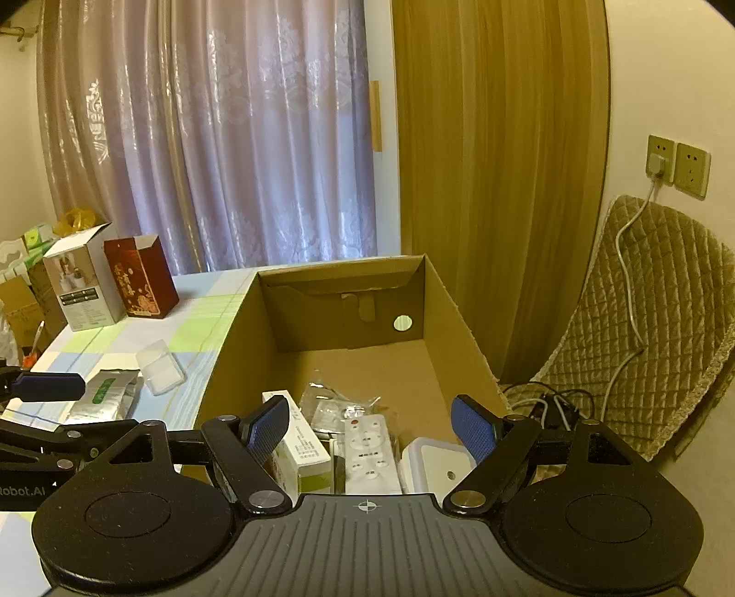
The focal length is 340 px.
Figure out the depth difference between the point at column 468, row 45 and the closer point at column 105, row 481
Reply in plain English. The depth of the point at column 468, row 45 exceeds that of the point at column 105, row 481 by 43.4 cm.
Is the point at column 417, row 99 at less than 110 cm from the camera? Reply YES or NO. YES
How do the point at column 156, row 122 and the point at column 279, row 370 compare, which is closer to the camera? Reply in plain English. Depth-wise, of the point at column 156, row 122 and the point at column 279, row 370, the nearer is the point at column 279, row 370.
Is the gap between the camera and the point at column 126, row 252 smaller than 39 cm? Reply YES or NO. NO
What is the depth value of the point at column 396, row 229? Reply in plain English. The camera depth at the point at column 396, row 229 is 75.1 cm.
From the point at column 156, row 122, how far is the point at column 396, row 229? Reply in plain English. In the real scene, the point at column 156, row 122 and the point at column 396, row 229 are separated by 126.5 cm, point to point.
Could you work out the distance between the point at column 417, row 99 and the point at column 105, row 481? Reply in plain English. Going straight from the point at column 417, row 99 to the point at column 105, row 481 covers 69.0 cm.
